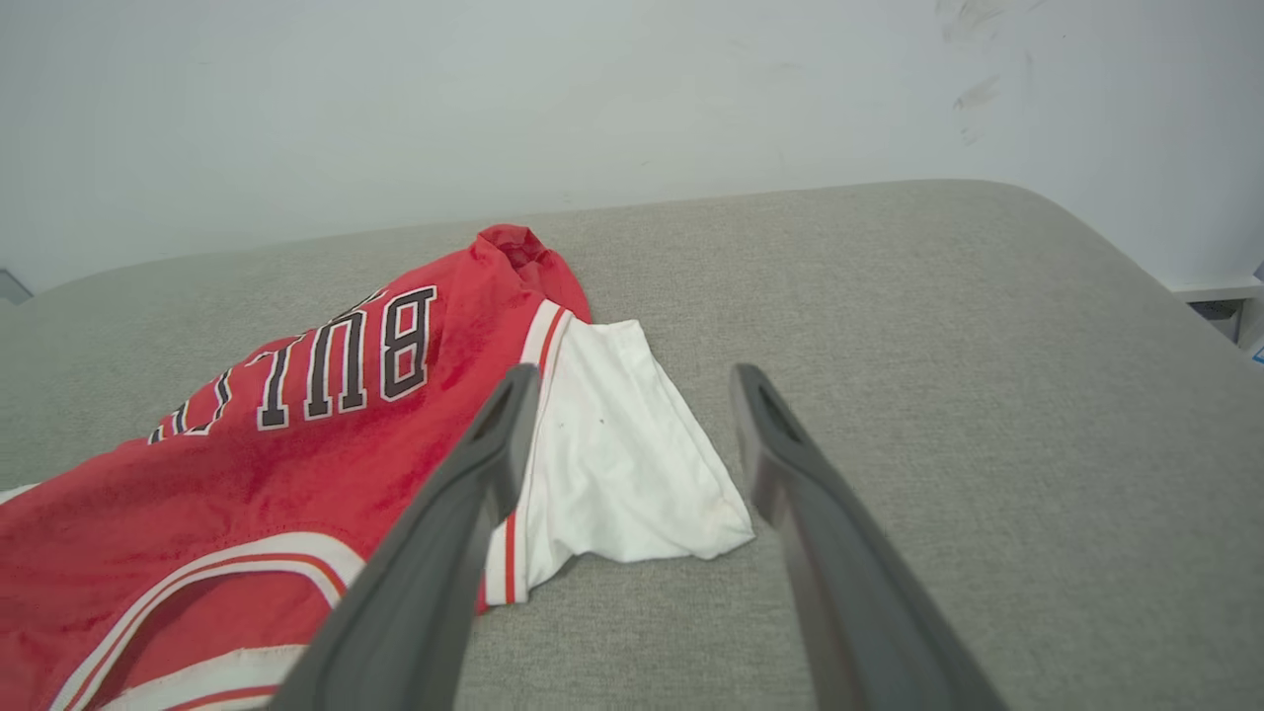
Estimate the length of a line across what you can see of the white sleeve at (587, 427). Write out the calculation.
Real size ≈ 12.8 cm
Opposite edges: (562, 318), (618, 560)
Apparent size = sqrt((618 - 562)^2 + (560 - 318)^2) = 248 px
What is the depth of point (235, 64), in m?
0.534
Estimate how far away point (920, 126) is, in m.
0.549
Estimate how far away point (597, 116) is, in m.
0.559
